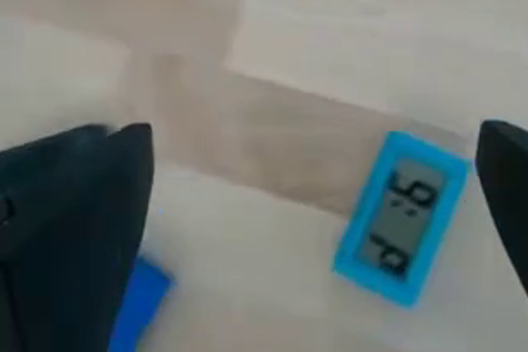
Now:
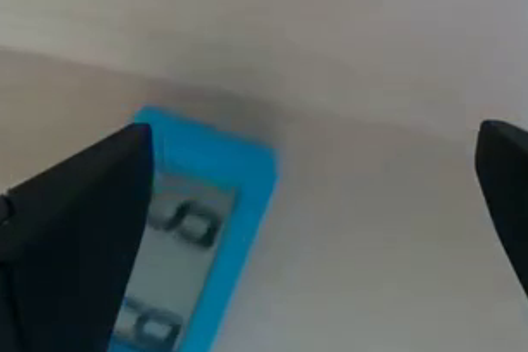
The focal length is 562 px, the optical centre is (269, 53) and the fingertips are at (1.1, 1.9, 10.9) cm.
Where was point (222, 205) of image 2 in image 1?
[437, 184]
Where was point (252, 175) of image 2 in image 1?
[453, 170]
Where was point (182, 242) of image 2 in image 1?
[412, 202]
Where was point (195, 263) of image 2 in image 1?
[419, 217]
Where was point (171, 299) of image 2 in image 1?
[404, 239]
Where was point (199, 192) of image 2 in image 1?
[423, 176]
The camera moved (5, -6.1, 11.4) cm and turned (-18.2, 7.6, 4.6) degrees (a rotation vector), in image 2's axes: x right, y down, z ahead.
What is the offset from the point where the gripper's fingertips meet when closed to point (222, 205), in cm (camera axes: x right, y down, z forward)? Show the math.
In image 1: (437, 184)
Lens distortion: small
Corrected for the turn = (437, 184) rotated by (18.2, -7.6, -4.6) degrees = (358, -8)
Disparity in y = -8 - 205 = -213 px
Pixels from centre = -8 - 53 = -61 px
Depth = (focal length * move down - pixels from centre * move ahead) / disparity = (562 * (-6.1) - (-61) * 11.4) / (-213) = (-3428.2 - (-695.4)) / (-213) = -2732.8 / (-213) = 12.8 cm
Right of the camera = (x - centre x) * depth / focal length = (222 - 269) * 12.8 / 562 = -1.1 cm
Down from the camera = (y - centre y) * depth / focal length = (205 - 53) * 12.8 / 562 = 3.5 cm
From the fingertips = (right, down, depth) - fingertips = (-1.1, 3.5, 12.8) - (1.1, 1.9, 10.9) = (-2.2, 1.6, 1.9) cm
Would closing now pinch that exact spot? no
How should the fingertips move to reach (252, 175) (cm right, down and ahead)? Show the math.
In image 1: (453, 170)
Lens distortion: small
Corrected for the turn = (453, 170) rotated by (18.2, -7.6, -4.6) degrees = (373, -23)
Disparity in y = -23 - 175 = -198 px
Pixels from centre = -23 - 53 = -76 px
Depth = (focal length * move down - pixels from centre * move ahead) / disparity = (562 * (-6.1) - (-76) * 11.4) / (-198) = (-3428.2 - (-866.4)) / (-198) = -2561.8 / (-198) = 12.9 cm
Right of the camera = (x - centre x) * depth / focal length = (252 - 269) * 12.9 / 562 = -0.4 cm
Down from the camera = (y - centre y) * depth / focal length = (175 - 53) * 12.9 / 562 = 2.8 cm
From the fingertips = (right, down, depth) - fingertips = (-0.4, 2.8, 12.9) - (1.1, 1.9, 10.9) = (-1.5, 0.9, 2.0) cm
Would closing now pinch that exact spot? no
